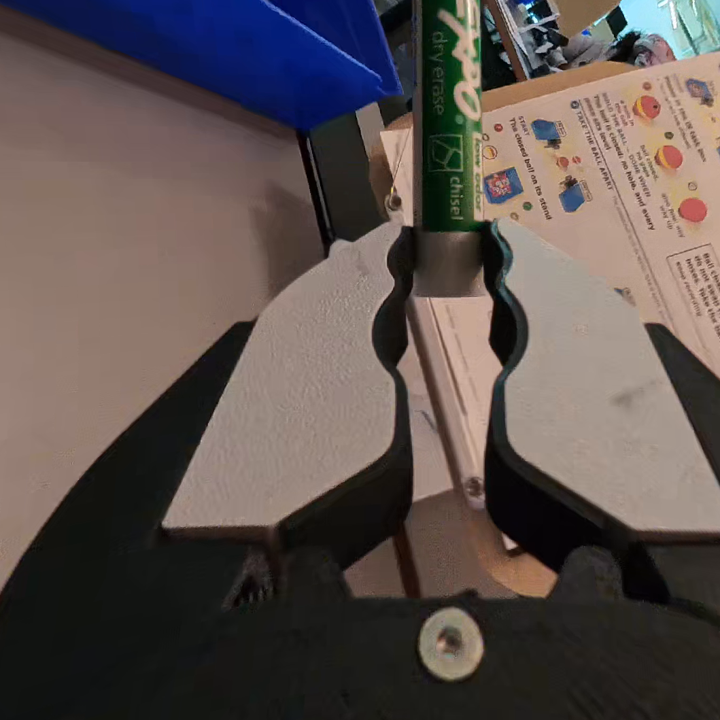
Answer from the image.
The distance between the lens and the spot at pixel (122, 65) is 35.3 cm.
The picture puts the spot at pixel (521, 340) at a depth of 8.8 cm.
The distance between the lens and the spot at pixel (23, 595) is 6.9 cm.
Of the pair the spot at pixel (644, 595) and the spot at pixel (219, 18), the one farther out is the spot at pixel (219, 18).
From the viewpoint of this photo, the spot at pixel (500, 350) is 10.7 cm away.
In camera coordinates, the spot at pixel (405, 12) has a depth of 222.9 cm.
